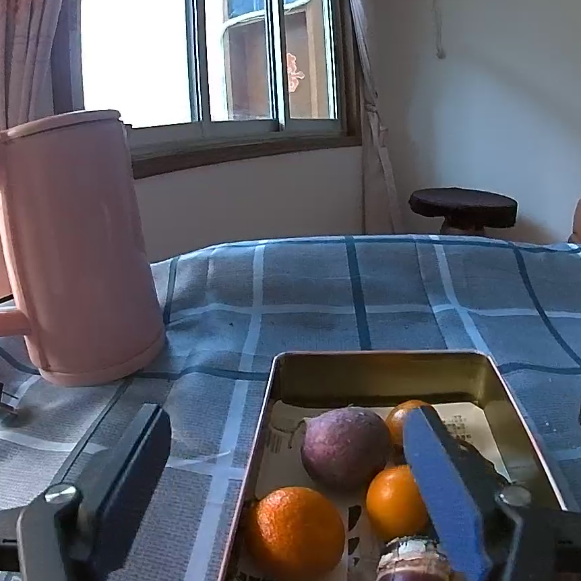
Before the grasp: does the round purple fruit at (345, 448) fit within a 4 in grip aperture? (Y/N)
Y
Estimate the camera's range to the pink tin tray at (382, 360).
~10.8 in
